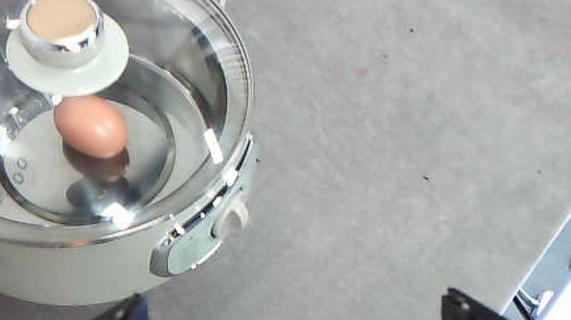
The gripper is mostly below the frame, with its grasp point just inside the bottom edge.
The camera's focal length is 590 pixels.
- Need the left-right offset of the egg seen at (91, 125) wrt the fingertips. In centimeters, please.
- 14.9cm left
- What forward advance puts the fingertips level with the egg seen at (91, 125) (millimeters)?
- roughly 312mm
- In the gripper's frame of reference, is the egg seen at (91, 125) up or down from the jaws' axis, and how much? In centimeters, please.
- 3.6cm down
